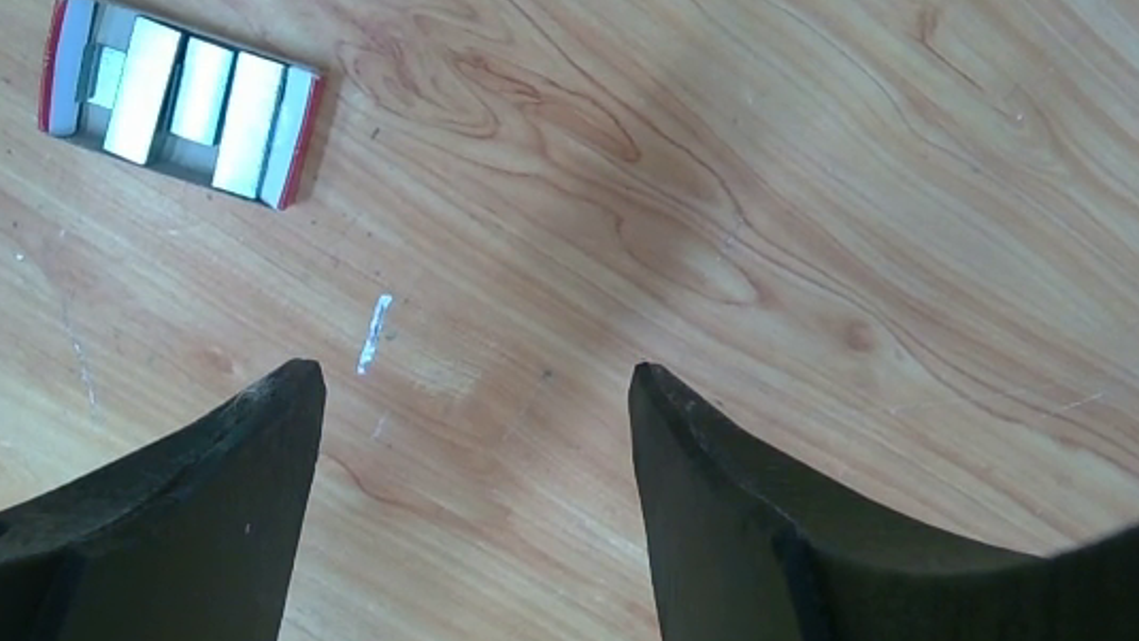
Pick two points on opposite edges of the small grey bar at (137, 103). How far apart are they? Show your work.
True size ≈ 3.6 cm
Edges: (123, 157), (159, 24)
Size in pixels = √((159 − 123)² + (157 − 24)²) = 138 px
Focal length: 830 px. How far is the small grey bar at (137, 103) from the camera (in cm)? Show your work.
Distance from the camera = focal length × true size ÷ size in pixels = 830 × 3.6 ÷ 138 = 21.7 cm
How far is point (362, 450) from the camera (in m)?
0.250
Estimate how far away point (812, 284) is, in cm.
22.6
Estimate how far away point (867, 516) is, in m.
0.081
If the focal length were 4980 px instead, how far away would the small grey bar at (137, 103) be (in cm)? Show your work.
Distance from the camera = focal length × true size ÷ size in pixels = 4980 × 3.6 ÷ 138 = 129.9 cm
